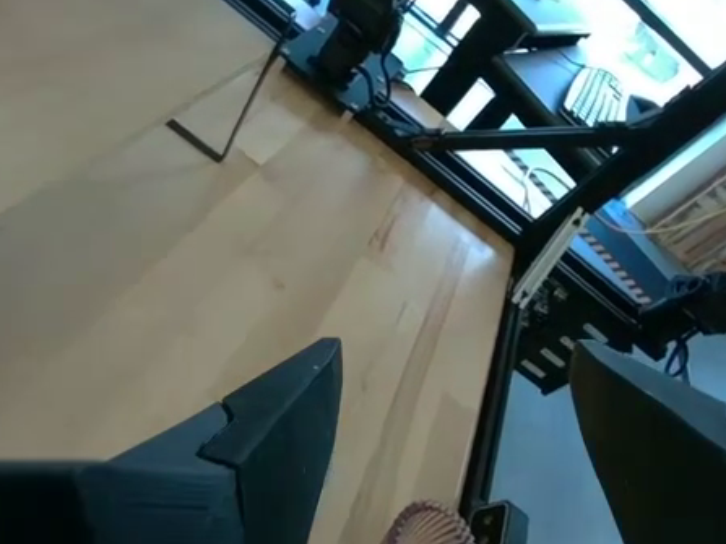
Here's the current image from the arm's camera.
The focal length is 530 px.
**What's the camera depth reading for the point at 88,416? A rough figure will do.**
about 0.35 m

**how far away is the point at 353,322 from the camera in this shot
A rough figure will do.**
about 0.51 m

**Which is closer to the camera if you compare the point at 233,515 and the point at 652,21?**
the point at 233,515

